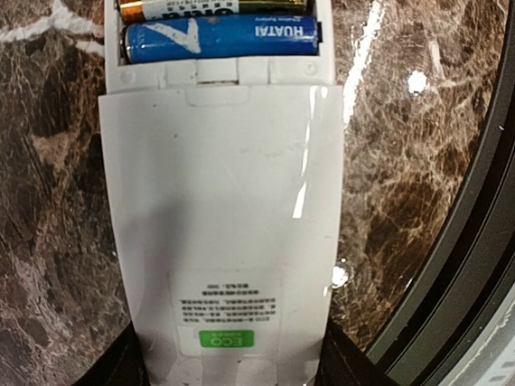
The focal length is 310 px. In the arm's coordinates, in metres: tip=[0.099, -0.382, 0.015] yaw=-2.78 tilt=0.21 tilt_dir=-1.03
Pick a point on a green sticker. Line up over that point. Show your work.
Green sticker: at (210, 338)
Going straight down, the gripper lands at: (232, 334)
Error right in the picture ≈ -0.005 m
Error up in the picture ≈ 0.013 m
Picture right, in the arm's axes = (cos(yaw), sin(yaw)) = (cos(-2.78), sin(-2.78)) = (-0.935, -0.354)
Picture up, in the arm's axes = (-sin(yaw), cos(yaw)) = (0.354, -0.935)
Move = error right * picture right + error up * picture up = -0.005 * (-0.935, -0.354) + 0.013 * (0.354, -0.935) = (0.009, -0.010) m
Target = tip + move = (0.099, -0.382) + (0.009, -0.010) = (0.108, -0.392) m
Length of the move = sqrt(0.009^2 + (-0.010)^2) = 0.013 m
Lined up before the move (within 0.02 m)? 0.013 < 0.02, so yes
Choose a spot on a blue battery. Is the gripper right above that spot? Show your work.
Blue battery: at (225, 35)
Going straight down, the gripper lands at: (232, 334)
Error right in the picture ≈ 0.000 m
Error up in the picture ≈ 0.088 m
Picture right, in the arm's axes = (cos(yaw), sin(yaw)) = (cos(-2.78), sin(-2.78)) = (-0.935, -0.354)
Picture up, in the arm's axes = (-sin(yaw), cos(yaw)) = (0.354, -0.935)
Move = error right * picture right + error up * picture up = 0.000 * (-0.935, -0.354) + 0.088 * (0.354, -0.935) = (0.031, -0.082) m
Target = tip + move = (0.099, -0.382) + (0.031, -0.082) = (0.130, -0.464) m
Length of the move = sqrt(0.031^2 + (-0.082)^2) = 0.088 m
Lined up (within 0.02 m)? 0.088 >= 0.02, so no
